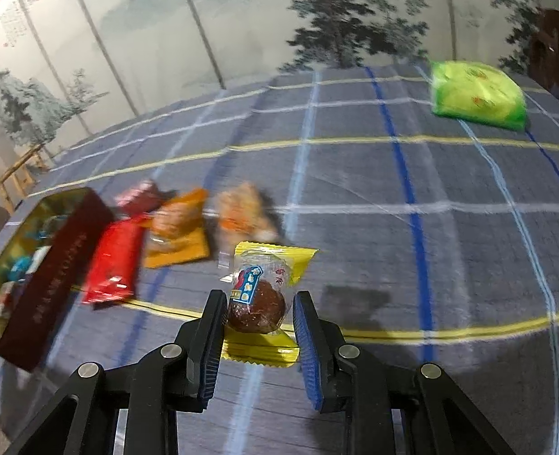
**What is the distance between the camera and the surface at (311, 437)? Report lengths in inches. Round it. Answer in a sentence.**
The surface at (311, 437) has a depth from the camera of 5 in.

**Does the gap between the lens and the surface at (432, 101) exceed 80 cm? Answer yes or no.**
no

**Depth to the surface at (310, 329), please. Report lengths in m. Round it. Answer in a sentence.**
The camera sees the surface at (310, 329) at a depth of 0.09 m.

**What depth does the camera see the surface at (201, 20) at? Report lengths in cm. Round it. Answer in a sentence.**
The surface at (201, 20) appears at a camera distance of 83 cm.

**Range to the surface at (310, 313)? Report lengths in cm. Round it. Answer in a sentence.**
The surface at (310, 313) has a depth from the camera of 10 cm.

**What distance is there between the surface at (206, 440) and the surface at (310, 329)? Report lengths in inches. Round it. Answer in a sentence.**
The real-world distance between the surface at (206, 440) and the surface at (310, 329) is approximately 4 in.

